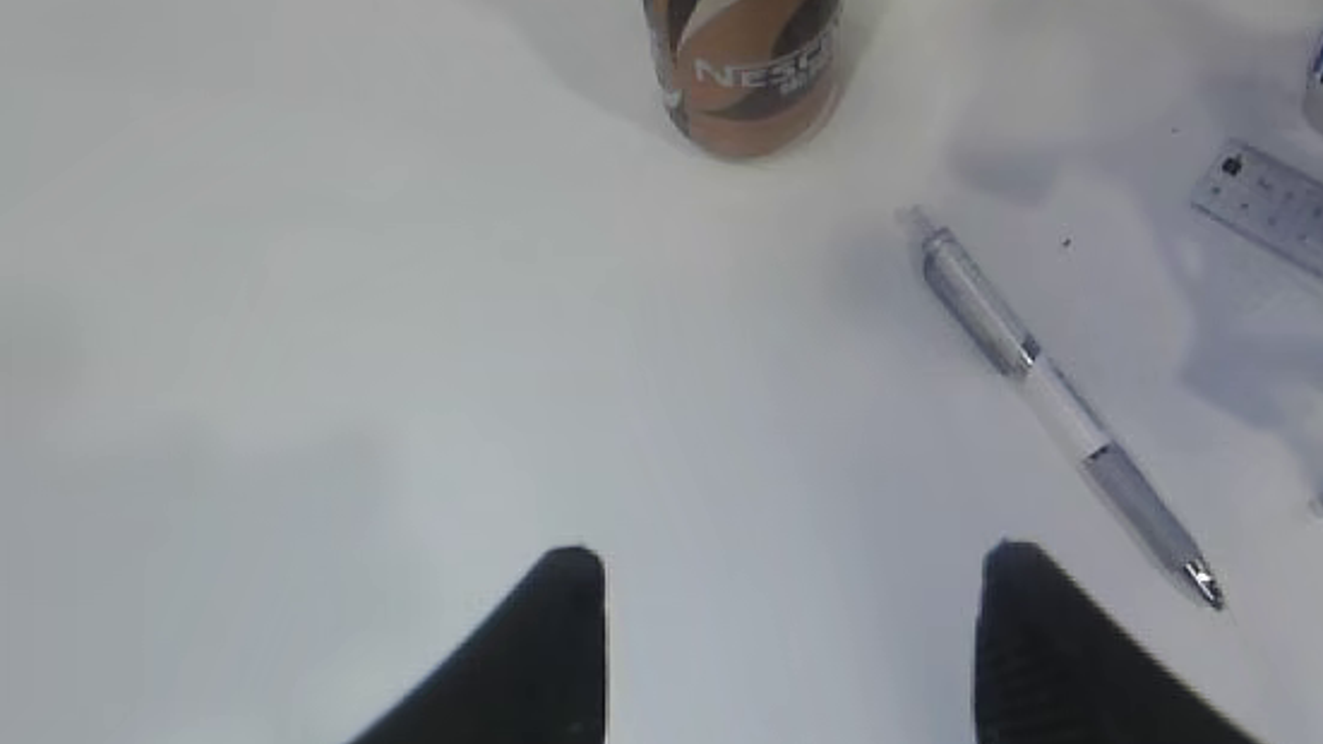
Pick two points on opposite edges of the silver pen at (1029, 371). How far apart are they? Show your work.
Actual size ≈ 15.1 cm
Edges: (904, 214), (1218, 608)
Size in pixels = √((1218 − 904)² + (608 − 214)²) = 504 px
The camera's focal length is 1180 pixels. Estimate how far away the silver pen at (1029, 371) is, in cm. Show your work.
Depth = focal length × actual size ÷ size in pixels = 1180 × 15.1 ÷ 504 = 35.4 cm
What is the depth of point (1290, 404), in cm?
36.3
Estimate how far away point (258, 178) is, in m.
0.388
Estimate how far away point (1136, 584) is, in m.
0.347
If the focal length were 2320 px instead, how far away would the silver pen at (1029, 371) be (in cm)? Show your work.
Depth = focal length × actual size ÷ size in pixels = 2320 × 15.1 ÷ 504 = 69.5 cm
